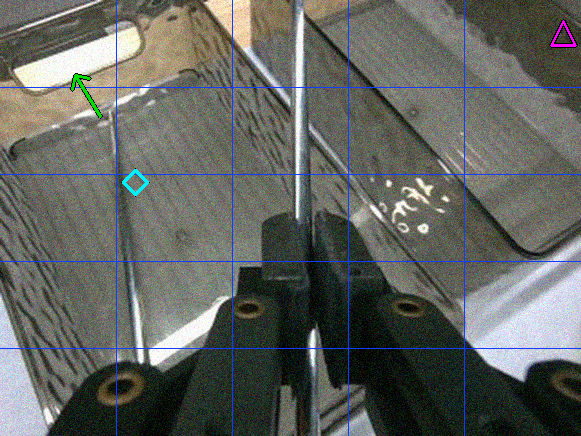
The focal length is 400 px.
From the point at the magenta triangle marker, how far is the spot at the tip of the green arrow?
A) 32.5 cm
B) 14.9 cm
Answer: A
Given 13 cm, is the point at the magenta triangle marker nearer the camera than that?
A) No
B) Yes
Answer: A
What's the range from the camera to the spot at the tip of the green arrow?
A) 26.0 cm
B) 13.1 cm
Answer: A
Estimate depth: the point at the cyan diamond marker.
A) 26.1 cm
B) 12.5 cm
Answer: A
